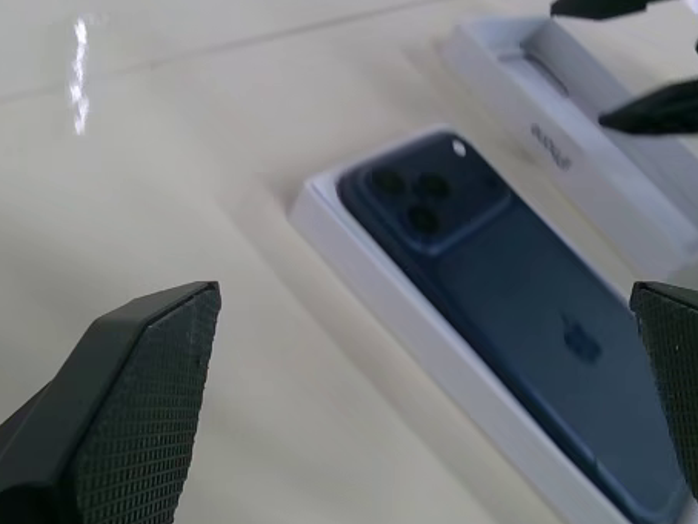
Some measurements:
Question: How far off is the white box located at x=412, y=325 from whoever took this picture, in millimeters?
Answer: ~211 millimeters.

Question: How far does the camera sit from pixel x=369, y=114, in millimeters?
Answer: ~287 millimeters.

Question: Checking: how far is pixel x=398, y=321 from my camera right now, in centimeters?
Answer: ~21.4 centimeters.

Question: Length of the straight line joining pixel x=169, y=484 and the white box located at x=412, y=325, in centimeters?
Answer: ~13.8 centimeters.

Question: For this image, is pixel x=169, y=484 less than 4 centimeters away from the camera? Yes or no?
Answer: No.

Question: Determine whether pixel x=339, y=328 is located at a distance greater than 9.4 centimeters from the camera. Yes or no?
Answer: Yes.

